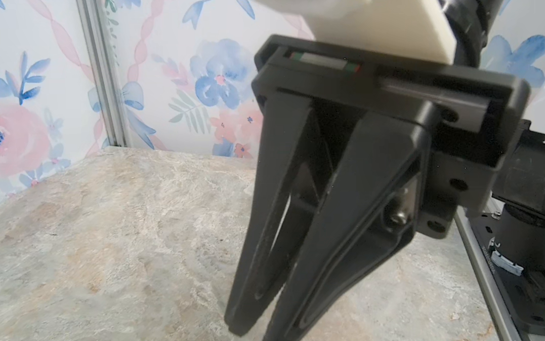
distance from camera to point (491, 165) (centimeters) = 11.5
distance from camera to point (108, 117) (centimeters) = 81.9
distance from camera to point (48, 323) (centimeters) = 34.3
